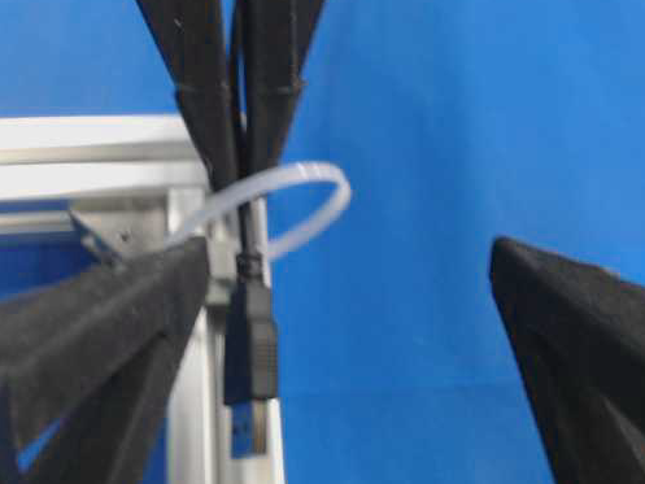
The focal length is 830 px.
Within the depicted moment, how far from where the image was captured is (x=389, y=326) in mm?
266

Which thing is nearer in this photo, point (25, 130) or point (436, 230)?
point (25, 130)

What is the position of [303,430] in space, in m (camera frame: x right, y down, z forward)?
(-0.006, 0.056, 0.246)

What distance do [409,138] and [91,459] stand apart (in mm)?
213

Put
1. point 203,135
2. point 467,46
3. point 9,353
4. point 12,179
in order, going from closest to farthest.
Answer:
1. point 9,353
2. point 203,135
3. point 12,179
4. point 467,46

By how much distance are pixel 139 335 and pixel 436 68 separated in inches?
9.20

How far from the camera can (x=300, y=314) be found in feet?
0.872

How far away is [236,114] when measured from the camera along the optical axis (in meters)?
0.199

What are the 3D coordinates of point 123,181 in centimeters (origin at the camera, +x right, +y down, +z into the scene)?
(-6.0, -1.9, 25.2)

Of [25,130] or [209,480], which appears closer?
[209,480]

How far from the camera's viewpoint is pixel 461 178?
0.299 m

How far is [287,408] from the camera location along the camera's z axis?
249 millimetres

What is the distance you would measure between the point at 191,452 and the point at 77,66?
0.162 meters

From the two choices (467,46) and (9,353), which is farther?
(467,46)

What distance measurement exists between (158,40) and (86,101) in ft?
0.420

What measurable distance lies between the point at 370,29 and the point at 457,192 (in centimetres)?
8.4

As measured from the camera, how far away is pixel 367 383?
0.256m

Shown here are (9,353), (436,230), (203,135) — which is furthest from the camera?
(436,230)

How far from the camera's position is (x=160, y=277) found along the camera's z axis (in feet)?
0.422

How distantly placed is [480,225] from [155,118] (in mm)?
117

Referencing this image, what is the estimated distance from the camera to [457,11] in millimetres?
344

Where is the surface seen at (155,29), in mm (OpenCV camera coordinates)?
(-37, -47, 182)

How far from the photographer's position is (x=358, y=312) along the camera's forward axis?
0.268m
